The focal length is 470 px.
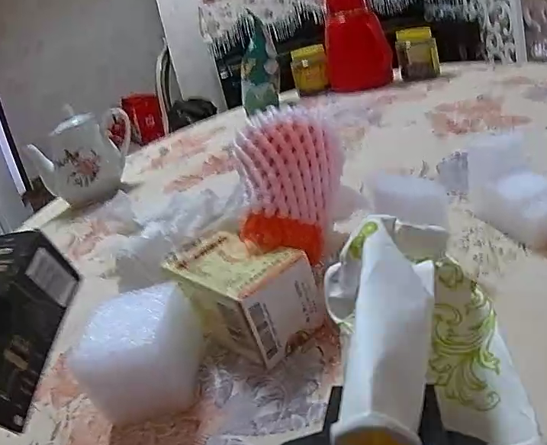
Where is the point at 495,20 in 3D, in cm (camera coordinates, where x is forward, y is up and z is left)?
(231.5, 121.4, -119.1)

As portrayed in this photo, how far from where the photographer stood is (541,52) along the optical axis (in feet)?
7.483

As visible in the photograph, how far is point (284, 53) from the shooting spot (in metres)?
2.545

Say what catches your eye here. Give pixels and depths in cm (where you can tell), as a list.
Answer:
- yellow carton [249, 304]: 24.7 cm
- pink foam net [291, 174]

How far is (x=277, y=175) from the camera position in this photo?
0.290 m

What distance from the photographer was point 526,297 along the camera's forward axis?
24.6 centimetres

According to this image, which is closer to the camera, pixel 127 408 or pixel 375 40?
pixel 127 408

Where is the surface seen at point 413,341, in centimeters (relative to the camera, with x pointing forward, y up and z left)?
(9.3, -2.5, -2.9)

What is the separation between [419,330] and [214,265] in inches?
8.10

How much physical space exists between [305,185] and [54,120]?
14.075 feet

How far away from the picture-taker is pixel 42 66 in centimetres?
376.1

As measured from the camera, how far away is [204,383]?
267 mm

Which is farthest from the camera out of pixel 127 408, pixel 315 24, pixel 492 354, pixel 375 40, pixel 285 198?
pixel 315 24

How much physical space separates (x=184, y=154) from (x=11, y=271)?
27.81 inches

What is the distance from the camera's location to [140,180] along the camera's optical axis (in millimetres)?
799

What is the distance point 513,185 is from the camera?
310 millimetres

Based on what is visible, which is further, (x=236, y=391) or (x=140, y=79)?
(x=140, y=79)

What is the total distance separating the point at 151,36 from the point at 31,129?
4.567 ft
